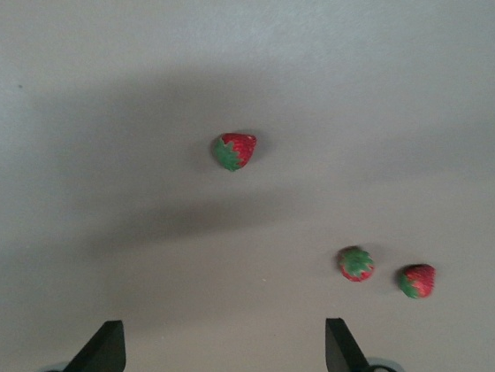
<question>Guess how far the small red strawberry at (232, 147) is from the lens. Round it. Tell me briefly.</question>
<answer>The range from the camera to the small red strawberry at (232, 147) is 29 cm.</answer>
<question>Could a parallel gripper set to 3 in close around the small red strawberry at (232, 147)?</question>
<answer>Yes.</answer>
